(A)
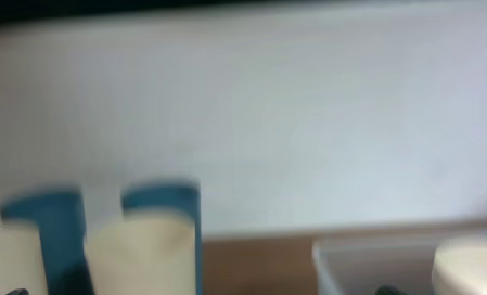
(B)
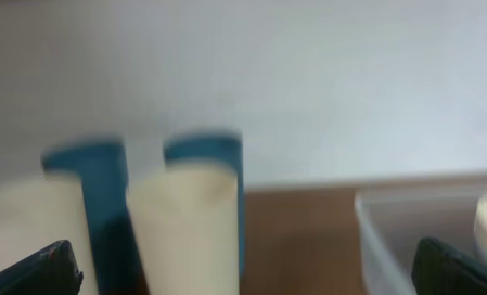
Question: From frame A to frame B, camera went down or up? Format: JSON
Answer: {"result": "down"}

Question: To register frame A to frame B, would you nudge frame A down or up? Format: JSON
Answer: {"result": "up"}

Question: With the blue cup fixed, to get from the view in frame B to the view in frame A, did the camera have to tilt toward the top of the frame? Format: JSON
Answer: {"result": "yes"}

